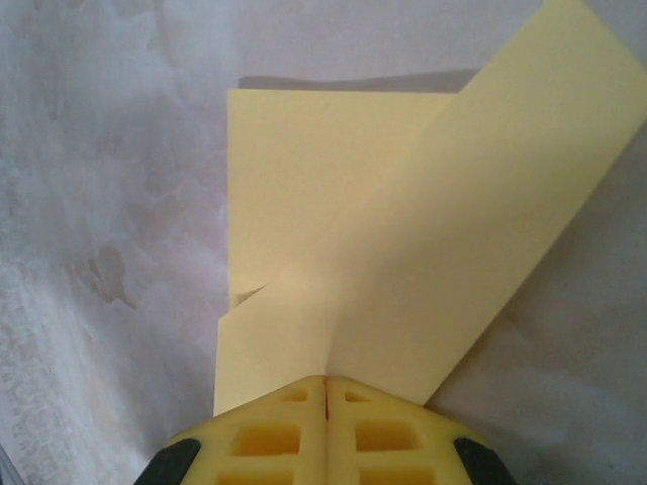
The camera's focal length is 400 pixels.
* **distant one of the point at column 609, row 39, the point at column 283, row 31:** point at column 283, row 31
* **real distance the paper near column 404, row 232 to the point at column 87, row 253 (cm):** 16
* **distance from camera to the paper near column 404, row 232 (cm):** 7
* **the point at column 55, row 451 depth from viewpoint (cm):** 31
* **line length the point at column 55, row 451 to the point at column 408, row 131 (cm):** 38
